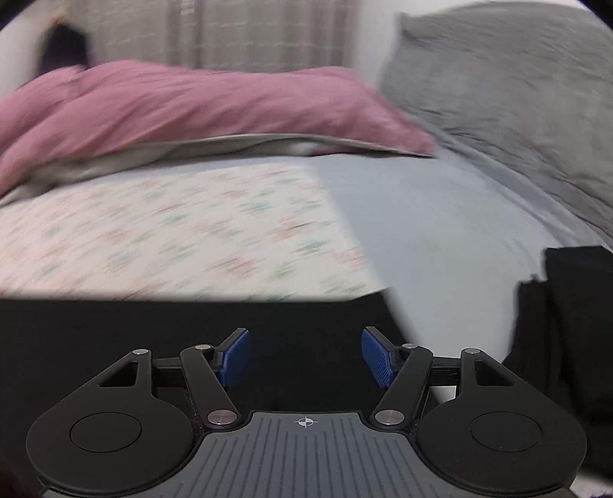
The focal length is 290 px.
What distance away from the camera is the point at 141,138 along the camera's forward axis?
1.716ft

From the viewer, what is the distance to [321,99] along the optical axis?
620mm

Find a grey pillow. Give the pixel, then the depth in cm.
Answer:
(517, 85), 51.0 cm

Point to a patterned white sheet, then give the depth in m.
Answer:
(172, 230), 0.374 m

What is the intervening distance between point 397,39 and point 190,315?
1.549m

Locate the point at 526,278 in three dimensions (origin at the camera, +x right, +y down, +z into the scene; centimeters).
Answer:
(33.7, 2.3, 34.8)

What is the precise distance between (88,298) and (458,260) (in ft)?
1.595

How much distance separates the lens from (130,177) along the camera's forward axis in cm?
52.5

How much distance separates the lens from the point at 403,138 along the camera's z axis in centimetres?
68.5

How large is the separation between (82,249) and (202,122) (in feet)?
1.273

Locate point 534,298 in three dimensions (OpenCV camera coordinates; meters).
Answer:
(0.285, 0.045, 0.277)

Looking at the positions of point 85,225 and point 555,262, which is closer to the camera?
point 555,262

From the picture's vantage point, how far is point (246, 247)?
1.162ft

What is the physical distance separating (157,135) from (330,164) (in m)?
0.406

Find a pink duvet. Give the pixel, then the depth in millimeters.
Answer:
[192,104], 542 millimeters

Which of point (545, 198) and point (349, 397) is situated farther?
point (545, 198)

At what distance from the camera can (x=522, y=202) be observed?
21.06 inches

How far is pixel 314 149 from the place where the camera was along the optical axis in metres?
0.635

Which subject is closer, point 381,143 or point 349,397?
point 349,397

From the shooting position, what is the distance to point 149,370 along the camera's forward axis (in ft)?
0.233
